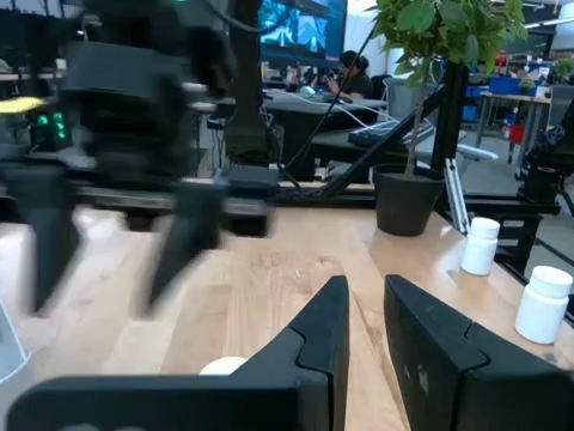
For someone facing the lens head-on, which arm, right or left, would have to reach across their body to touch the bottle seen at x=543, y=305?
right

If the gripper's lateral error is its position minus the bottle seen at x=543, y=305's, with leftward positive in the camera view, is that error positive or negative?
positive

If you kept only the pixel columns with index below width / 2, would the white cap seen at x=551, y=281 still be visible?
no

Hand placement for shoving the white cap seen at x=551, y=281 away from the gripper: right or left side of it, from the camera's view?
left

